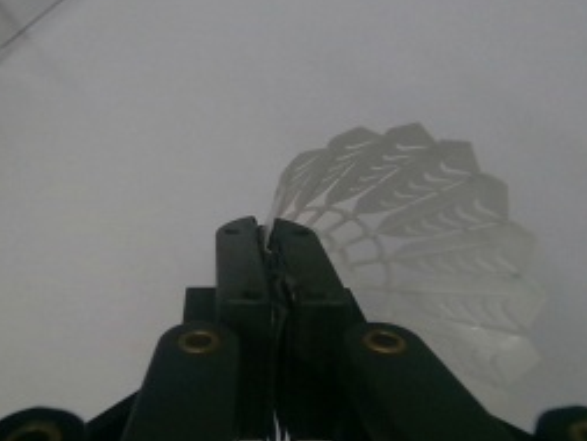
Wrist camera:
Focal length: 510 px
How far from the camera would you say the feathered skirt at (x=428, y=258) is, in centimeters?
17.2 centimeters
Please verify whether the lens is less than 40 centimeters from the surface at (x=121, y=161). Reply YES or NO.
YES
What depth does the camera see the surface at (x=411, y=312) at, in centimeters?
17.1 centimeters
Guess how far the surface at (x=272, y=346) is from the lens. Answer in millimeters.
80 millimeters
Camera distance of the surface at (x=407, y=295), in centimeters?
17.2 centimeters
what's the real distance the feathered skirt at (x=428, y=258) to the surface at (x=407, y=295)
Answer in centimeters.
1.4 centimeters
